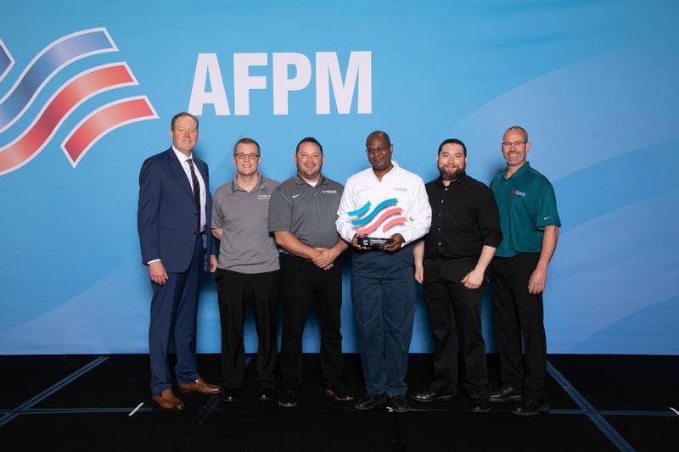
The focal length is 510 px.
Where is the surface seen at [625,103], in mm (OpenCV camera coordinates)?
(2359, -1007, 4227)

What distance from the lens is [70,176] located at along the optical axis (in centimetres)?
441

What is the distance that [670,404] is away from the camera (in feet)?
11.0

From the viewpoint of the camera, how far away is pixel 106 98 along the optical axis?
436cm

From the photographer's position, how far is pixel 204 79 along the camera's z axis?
431cm

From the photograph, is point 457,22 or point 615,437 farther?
point 457,22

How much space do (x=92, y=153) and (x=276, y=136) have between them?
1.58m

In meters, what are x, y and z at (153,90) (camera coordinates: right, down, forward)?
(-1.58, -1.15, 4.34)

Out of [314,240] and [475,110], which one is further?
[475,110]

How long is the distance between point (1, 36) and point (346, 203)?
343 centimetres

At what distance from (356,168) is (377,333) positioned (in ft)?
5.13

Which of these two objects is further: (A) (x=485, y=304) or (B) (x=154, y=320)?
(A) (x=485, y=304)

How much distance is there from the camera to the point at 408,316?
10.7 feet

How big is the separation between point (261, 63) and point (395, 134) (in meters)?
1.27

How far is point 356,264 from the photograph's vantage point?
3295mm

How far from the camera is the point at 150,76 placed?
4340 millimetres

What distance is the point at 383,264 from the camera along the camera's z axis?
126 inches

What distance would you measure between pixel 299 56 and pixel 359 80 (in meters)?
0.54

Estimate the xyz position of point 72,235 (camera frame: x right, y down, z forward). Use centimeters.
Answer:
(-231, 8, 443)

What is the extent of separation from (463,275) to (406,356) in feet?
2.09

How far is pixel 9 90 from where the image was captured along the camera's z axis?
4.38 meters
